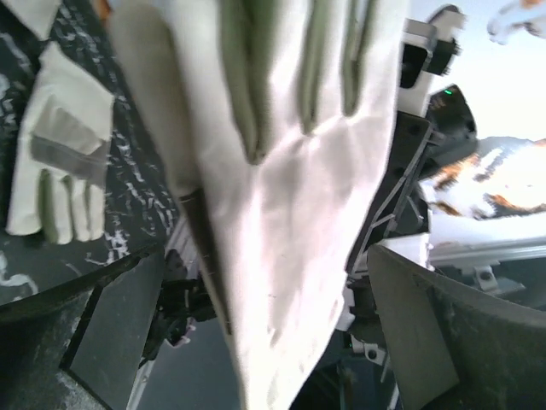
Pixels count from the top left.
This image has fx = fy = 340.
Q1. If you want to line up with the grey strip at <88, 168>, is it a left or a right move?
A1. Left

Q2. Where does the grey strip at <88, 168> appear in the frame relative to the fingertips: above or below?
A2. Above

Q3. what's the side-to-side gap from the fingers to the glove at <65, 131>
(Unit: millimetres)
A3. Left: 251 mm

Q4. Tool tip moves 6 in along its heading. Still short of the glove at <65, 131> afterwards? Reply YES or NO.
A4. YES

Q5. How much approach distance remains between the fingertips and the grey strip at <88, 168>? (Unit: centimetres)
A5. 25.6 cm

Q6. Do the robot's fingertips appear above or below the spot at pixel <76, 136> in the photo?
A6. Below

